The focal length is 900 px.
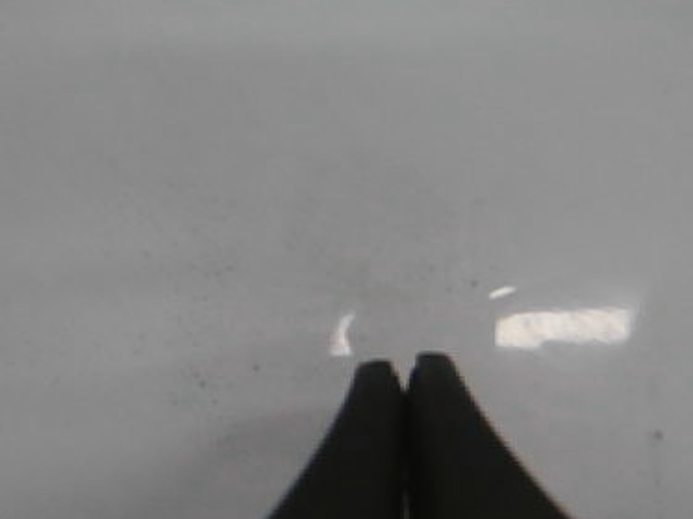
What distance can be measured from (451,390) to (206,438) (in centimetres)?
6.1

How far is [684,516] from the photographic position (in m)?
0.14

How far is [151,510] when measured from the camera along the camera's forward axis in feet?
0.50

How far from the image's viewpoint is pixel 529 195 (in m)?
0.15

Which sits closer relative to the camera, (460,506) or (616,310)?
(460,506)

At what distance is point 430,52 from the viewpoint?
0.488 feet

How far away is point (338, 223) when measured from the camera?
0.15m

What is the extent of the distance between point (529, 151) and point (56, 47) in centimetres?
8.1

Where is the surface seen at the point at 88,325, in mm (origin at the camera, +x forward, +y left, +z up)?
(154, 42, -10)

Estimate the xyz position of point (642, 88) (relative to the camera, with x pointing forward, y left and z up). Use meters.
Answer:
(0.146, -0.049, 0.028)

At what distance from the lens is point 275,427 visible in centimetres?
15.2

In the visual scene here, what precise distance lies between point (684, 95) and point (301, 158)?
0.07 meters

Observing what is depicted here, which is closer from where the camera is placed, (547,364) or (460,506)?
(460,506)

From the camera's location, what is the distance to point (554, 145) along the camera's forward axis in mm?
147

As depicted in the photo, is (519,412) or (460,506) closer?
(460,506)

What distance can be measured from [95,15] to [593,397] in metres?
0.10

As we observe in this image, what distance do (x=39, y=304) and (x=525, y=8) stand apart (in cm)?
9.4

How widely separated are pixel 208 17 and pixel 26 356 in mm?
63

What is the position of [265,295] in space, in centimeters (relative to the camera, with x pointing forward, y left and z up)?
(15.2, 1.3, -0.6)

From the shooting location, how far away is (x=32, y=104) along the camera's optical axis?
0.15 m

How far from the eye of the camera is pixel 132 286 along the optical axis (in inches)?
6.03
